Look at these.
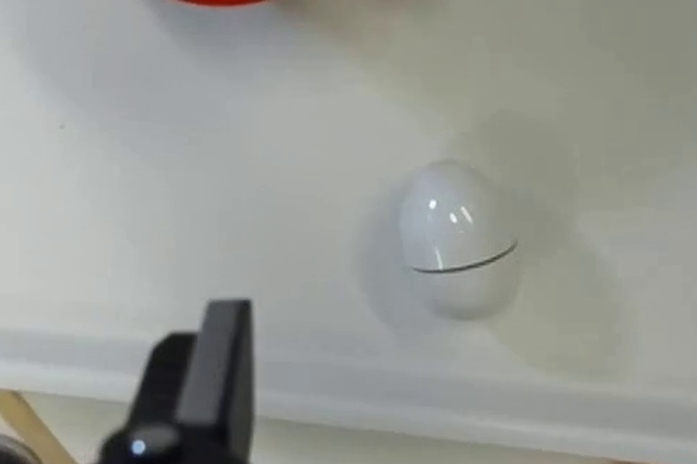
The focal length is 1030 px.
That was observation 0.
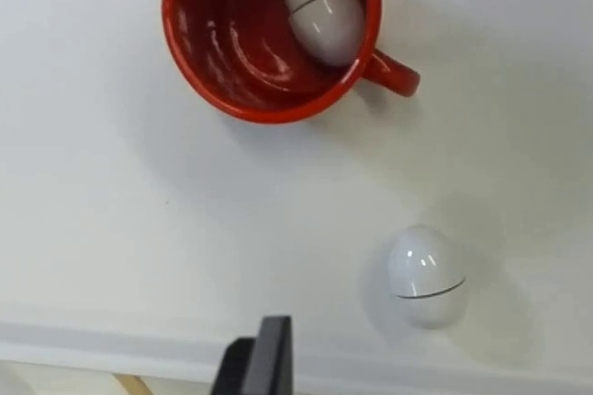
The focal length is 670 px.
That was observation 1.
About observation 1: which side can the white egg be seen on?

Right.

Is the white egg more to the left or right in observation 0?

Right.

